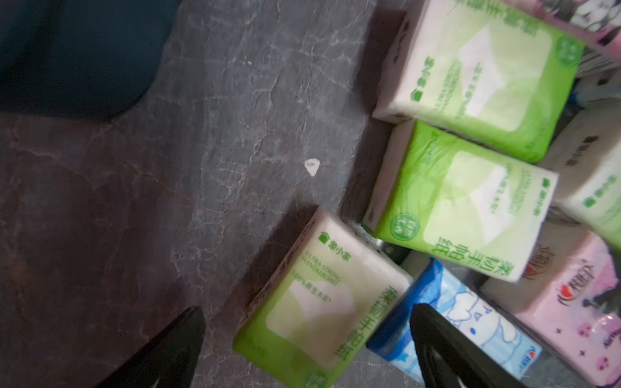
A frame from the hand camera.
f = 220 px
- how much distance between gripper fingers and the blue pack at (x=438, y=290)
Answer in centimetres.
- Roughly 6.2 cm.
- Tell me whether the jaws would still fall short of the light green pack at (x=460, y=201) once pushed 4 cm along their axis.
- No.
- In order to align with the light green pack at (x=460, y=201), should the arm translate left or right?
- Right.
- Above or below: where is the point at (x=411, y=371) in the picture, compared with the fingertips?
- Below.
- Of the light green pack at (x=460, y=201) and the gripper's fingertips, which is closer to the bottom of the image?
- The gripper's fingertips.
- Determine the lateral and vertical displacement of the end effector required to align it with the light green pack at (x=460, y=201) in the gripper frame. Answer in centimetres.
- 6.6 cm right and 4.2 cm up.
